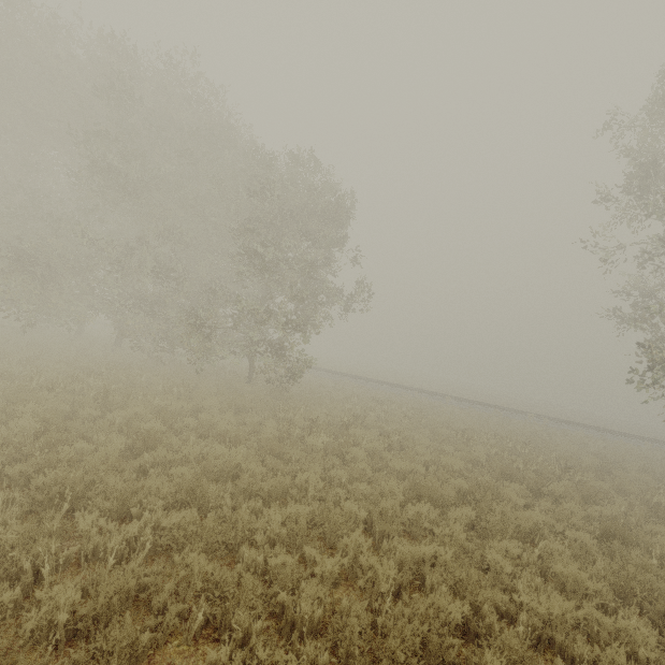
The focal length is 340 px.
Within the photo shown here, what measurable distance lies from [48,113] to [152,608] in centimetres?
2242

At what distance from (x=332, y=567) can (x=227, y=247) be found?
1751 centimetres

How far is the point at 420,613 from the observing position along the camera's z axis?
4.15 metres

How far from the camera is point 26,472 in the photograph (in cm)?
564

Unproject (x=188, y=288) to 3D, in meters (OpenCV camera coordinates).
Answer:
(-7.35, -2.25, 17.68)

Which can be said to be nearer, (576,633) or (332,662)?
(332,662)

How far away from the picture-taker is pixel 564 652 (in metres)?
4.38

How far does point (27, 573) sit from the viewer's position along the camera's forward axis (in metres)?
3.84

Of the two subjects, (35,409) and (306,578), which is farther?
(35,409)

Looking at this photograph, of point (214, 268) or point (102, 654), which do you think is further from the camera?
point (214, 268)

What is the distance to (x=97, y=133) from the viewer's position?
45.4 ft

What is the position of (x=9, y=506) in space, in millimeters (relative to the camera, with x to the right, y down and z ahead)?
(-4587, 2470, 4950)

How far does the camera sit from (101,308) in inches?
729

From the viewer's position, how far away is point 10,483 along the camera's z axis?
5900 mm

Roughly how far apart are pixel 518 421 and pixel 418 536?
66.5 ft

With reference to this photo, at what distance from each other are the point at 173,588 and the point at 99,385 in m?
9.56

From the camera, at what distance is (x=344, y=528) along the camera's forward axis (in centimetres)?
605

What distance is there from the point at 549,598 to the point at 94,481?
762cm

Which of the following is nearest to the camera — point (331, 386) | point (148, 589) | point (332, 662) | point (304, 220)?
point (332, 662)

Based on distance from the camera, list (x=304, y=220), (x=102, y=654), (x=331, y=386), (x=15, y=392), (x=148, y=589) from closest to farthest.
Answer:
(x=102, y=654) < (x=148, y=589) < (x=15, y=392) < (x=304, y=220) < (x=331, y=386)

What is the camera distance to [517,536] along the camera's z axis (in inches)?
272
